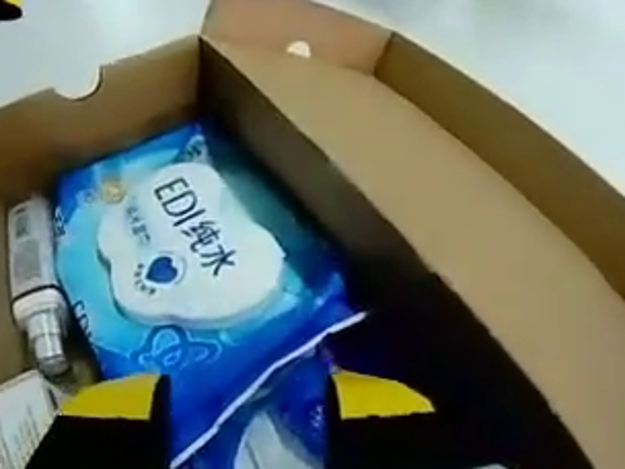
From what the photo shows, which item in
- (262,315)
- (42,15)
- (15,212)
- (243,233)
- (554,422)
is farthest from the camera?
(42,15)

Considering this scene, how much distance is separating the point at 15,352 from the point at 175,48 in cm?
18.4

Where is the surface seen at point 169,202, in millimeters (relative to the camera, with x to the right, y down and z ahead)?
(-72, -16, 210)

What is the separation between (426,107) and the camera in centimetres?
29.0

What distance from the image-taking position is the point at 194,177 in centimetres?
22.2

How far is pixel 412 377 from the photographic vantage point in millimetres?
145

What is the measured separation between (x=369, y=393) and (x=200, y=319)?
0.084 metres

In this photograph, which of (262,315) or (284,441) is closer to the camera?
(284,441)

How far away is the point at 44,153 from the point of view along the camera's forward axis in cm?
21.5

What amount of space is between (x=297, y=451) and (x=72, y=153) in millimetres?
204

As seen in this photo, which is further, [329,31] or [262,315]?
[329,31]

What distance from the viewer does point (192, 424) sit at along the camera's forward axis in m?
0.133

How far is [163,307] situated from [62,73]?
371 millimetres

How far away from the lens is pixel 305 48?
275 mm

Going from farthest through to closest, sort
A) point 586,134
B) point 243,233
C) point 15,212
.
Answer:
point 586,134
point 15,212
point 243,233

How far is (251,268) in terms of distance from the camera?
0.178 m

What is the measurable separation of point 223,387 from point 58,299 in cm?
10.1

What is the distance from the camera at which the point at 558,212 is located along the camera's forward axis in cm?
22.7

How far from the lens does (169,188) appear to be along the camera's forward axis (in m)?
0.218

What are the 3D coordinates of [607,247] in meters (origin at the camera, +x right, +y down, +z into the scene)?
(0.168, 0.012, 0.204)

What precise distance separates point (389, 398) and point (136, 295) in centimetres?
11.8

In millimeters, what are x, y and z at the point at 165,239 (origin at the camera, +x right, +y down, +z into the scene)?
(-67, 3, 191)
